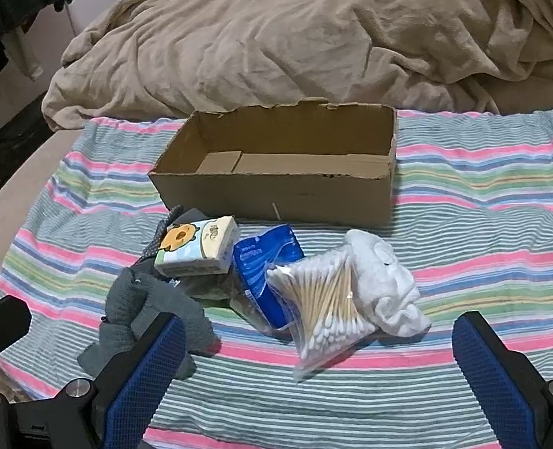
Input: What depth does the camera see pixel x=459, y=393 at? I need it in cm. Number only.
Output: 21.8
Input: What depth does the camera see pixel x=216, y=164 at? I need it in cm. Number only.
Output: 45.8
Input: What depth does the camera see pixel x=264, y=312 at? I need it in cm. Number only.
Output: 26.1
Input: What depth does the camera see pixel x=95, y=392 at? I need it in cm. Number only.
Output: 7.5
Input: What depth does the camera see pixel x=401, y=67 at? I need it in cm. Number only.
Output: 44.2
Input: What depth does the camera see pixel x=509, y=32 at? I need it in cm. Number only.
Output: 35.4
